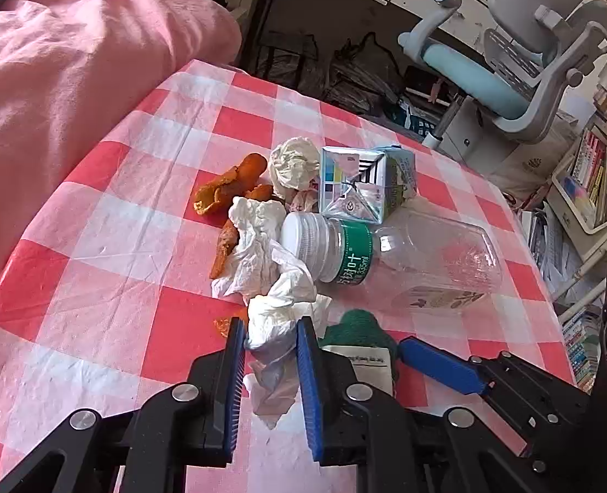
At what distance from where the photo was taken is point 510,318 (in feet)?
0.920

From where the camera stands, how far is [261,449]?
0.138m

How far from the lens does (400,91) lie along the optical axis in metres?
1.431

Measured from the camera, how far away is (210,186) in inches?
8.34

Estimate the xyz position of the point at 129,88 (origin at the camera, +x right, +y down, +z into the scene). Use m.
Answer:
(-0.163, -0.153, 0.267)

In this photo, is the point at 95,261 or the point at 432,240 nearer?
the point at 95,261

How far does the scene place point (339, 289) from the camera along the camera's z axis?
0.223 meters

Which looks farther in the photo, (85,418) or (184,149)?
(184,149)

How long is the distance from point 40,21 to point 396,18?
1560 millimetres

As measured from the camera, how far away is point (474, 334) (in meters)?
0.247

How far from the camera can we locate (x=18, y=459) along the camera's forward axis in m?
0.082

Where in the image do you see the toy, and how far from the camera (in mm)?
[358, 328], 177 mm

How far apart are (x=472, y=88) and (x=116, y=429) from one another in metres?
0.822

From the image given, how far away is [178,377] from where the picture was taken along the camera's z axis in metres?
0.145

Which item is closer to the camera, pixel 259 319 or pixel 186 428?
pixel 186 428

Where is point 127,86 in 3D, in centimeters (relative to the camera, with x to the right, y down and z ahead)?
(-16.4, -15.4, 26.3)

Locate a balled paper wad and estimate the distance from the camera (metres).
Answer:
(293,160), 0.226 metres

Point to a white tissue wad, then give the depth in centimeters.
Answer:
[277,325], 12.0 centimeters

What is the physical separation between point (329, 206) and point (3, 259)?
20.2 centimetres

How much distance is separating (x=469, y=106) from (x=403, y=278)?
1171 mm
